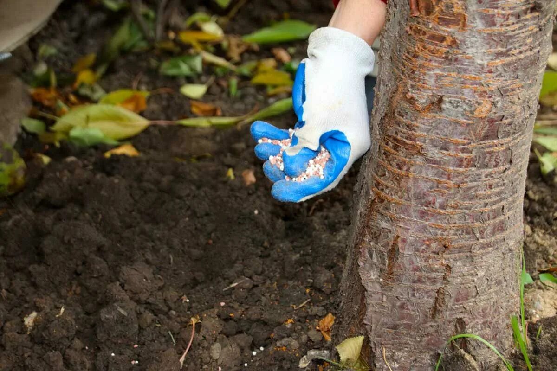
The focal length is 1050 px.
Q: The fallen leaf @ (103, 120) is how far from the camera (centimeters)?
A: 146.0 cm.
Q: Need to know the nearer one: the point at (463, 143) or the twig @ (189, 343).
A: The point at (463, 143).
Q: Relative to the camera, is the point at (444, 239) nearer than the point at (244, 41)? Answer yes or no.
A: Yes.
Q: Is the camera closer to the point at (495, 32) than to the white and blue glove @ (320, 119)? Answer yes or no.
A: Yes.
